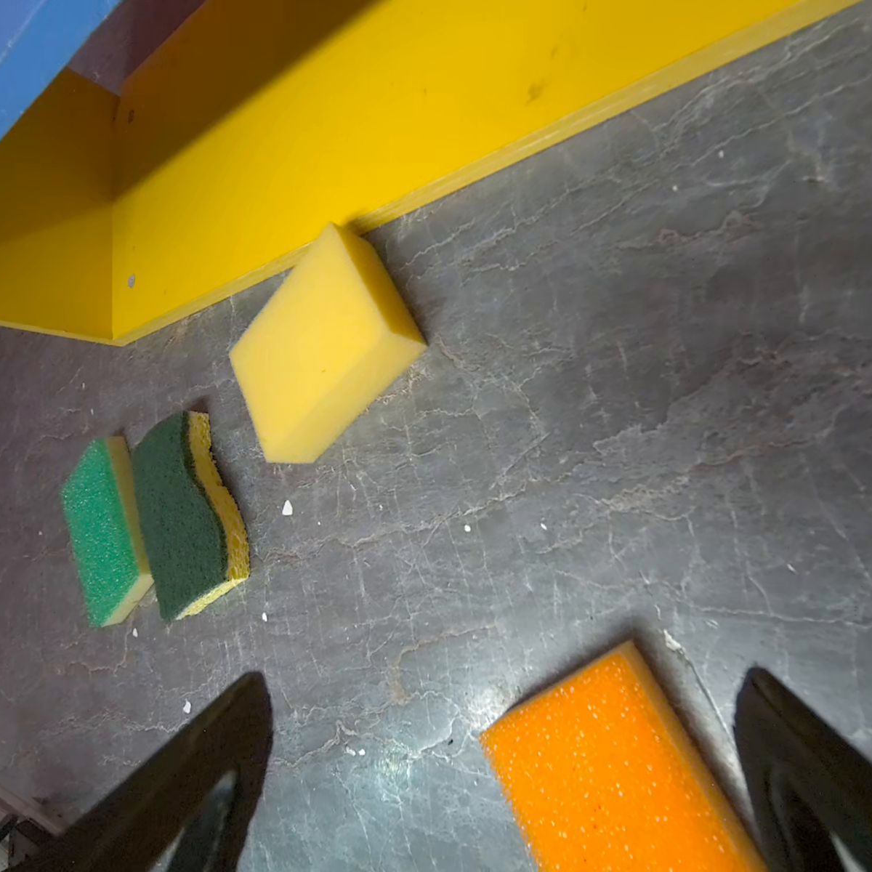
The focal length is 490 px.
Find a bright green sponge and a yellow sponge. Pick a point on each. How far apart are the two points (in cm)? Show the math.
Bright green sponge: at (100, 498), depth ≈ 36.1 cm
Yellow sponge: at (333, 337), depth ≈ 23.5 cm
Offset across the image ≈ 23.1 cm
Depth offset = 36.1 - 23.5 = 12.6 cm
Total distance = √(offset across the image² + depth offset²) = √(23.1² + 12.6²) = 26.3 cm
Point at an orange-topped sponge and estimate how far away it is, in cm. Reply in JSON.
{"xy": [614, 794], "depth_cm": 16.7}
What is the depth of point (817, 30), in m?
0.168
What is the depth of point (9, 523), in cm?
49.9
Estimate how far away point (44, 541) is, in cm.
45.2
